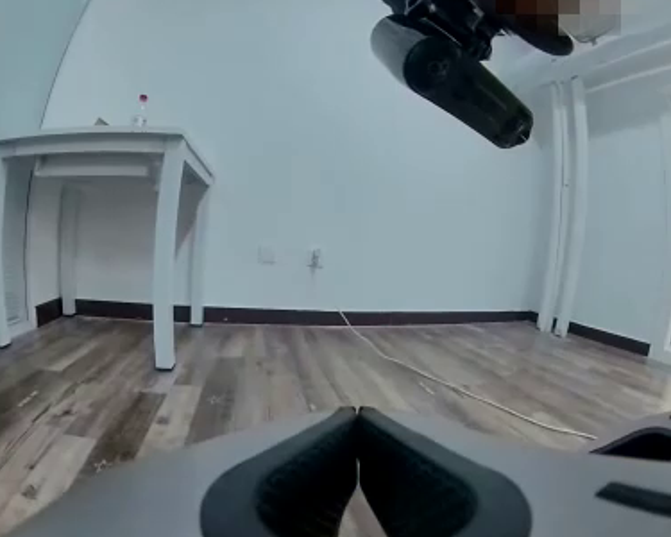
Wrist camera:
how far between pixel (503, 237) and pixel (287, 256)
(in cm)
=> 153.2cm.
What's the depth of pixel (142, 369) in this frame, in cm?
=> 76.9cm.
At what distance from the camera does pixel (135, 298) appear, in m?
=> 1.241m.
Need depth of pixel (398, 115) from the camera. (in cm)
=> 147.9cm.
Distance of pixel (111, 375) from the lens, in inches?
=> 27.2in.
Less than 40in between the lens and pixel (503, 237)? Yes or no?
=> No.
